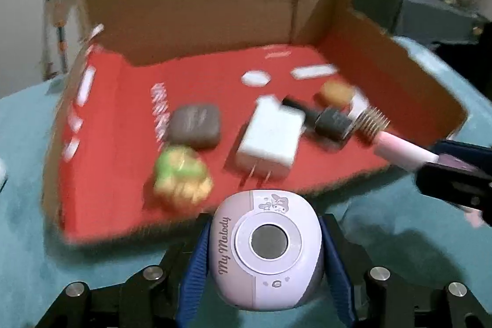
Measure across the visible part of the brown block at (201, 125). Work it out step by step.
True size ~ 4.8 cm
Edges: (167, 124), (221, 127)
Size in the image = sqrt((221 - 167)**2 + (127 - 124)**2) = 54 px
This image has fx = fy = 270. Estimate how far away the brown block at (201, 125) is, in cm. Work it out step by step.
Depth = focal length * true size / size in the image = 270 * 4.8 / 54 = 24.0 cm
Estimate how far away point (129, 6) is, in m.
0.27
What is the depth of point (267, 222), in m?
0.10
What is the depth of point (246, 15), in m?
0.34
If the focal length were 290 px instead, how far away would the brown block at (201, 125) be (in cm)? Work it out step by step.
Depth = focal length * true size / size in the image = 290 * 4.8 / 54 = 25.8 cm
